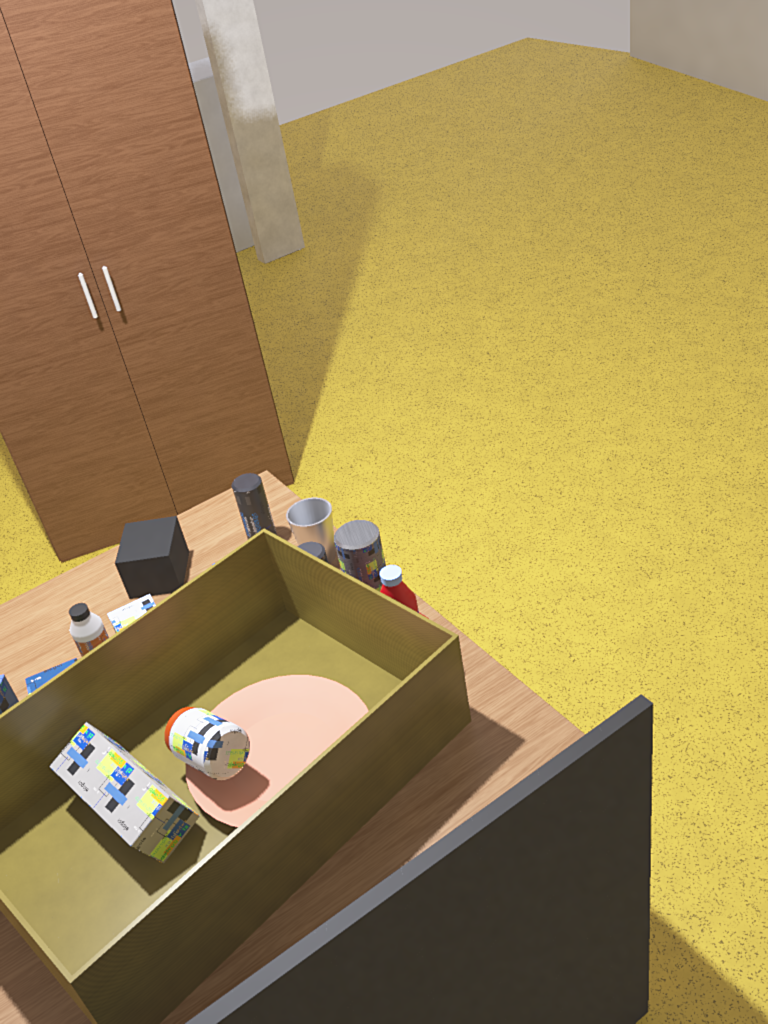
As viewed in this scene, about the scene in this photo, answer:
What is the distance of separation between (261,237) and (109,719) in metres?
3.227

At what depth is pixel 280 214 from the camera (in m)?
4.326

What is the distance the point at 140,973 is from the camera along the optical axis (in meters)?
1.083

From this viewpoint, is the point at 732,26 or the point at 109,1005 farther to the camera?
the point at 732,26

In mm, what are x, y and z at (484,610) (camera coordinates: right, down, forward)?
(248, 243, 2475)

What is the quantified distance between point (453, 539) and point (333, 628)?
1.183 m

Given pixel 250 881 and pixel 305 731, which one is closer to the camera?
pixel 250 881

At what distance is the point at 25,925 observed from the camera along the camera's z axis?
106.9cm

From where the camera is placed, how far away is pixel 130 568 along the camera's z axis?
1700 millimetres

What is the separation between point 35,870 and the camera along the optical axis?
1324 millimetres

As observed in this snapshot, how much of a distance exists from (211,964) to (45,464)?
1.818m

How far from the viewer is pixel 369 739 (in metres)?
1.246

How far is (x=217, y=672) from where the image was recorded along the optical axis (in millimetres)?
1564

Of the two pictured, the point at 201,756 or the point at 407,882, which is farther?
the point at 201,756

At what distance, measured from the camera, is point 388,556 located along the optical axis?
2.695 metres

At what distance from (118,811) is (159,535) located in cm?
56.8

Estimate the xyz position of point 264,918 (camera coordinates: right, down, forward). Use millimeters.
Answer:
(-145, 492, 1215)

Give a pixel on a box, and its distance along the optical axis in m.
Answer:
(152, 557), 1.688 m
